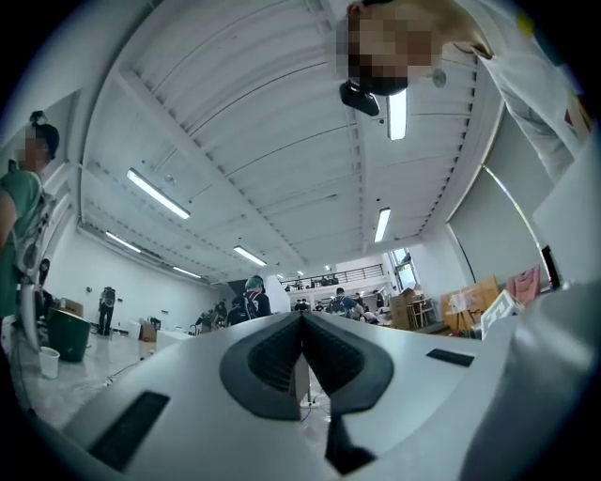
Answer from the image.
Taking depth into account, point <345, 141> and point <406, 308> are 4.8 meters apart.
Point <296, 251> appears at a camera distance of 4.1 meters.
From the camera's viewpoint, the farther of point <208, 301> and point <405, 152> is point <208, 301>.
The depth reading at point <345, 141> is 1.5 meters.
